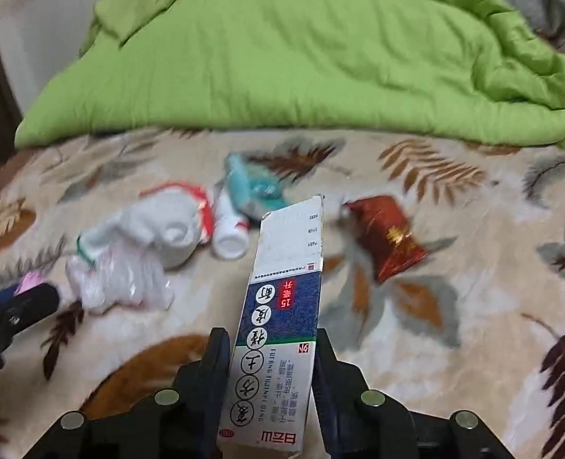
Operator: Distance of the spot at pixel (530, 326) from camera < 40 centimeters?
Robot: yes
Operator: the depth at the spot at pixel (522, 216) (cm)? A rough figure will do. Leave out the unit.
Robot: 27
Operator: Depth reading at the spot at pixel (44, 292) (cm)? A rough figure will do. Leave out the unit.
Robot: 14
